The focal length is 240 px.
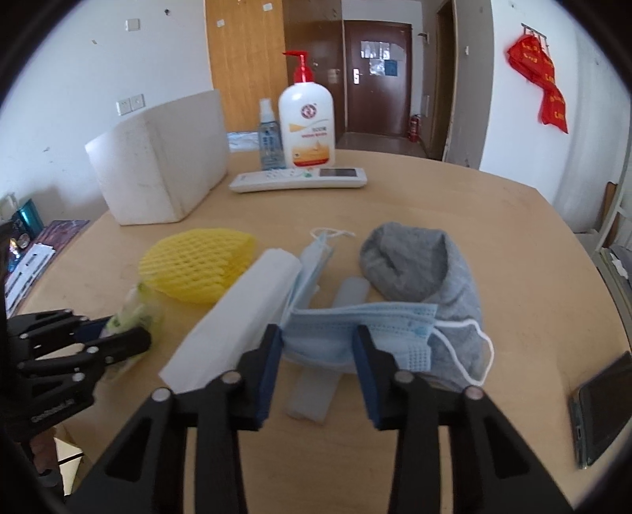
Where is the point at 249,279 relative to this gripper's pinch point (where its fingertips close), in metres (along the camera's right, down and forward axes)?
(-0.045, -0.030, 0.025)

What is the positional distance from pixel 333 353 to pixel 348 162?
35.5 cm

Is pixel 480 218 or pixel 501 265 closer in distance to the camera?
pixel 501 265

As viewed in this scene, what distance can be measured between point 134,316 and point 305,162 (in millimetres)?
306

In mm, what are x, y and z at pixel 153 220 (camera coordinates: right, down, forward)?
(-235, -70, 286)

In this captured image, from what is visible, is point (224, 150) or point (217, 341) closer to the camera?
point (217, 341)

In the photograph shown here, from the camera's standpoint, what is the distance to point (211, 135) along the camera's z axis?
31.0cm

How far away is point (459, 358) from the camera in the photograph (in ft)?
0.365

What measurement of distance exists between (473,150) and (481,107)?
328 millimetres

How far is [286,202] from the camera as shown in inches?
11.57

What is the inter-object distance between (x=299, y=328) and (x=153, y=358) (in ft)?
0.414

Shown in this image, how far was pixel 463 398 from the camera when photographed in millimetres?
61

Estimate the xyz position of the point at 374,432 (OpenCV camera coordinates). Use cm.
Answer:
(3.2, 9.1, 11.0)

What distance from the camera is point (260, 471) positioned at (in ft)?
0.311

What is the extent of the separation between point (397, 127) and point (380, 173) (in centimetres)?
382.0

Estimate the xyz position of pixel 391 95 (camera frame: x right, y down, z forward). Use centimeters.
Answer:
(116.4, -269.2, 292.2)

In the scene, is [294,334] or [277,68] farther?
[277,68]

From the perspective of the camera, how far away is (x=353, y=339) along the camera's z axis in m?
0.113

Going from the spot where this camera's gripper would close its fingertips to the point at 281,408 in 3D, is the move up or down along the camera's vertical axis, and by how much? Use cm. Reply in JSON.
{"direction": "down", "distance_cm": 4.5}

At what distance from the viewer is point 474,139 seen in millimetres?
1204

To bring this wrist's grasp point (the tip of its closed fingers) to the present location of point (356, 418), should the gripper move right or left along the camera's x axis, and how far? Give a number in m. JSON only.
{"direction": "right", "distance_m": 0.021}

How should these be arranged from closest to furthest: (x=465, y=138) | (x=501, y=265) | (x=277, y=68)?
(x=501, y=265) < (x=277, y=68) < (x=465, y=138)

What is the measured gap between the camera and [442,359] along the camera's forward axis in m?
0.111

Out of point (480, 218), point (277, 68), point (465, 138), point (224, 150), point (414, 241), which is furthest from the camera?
point (465, 138)

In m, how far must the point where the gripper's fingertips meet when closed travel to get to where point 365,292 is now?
0.060

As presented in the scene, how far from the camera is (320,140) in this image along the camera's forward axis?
1.058ft

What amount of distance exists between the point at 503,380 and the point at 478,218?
0.707 feet
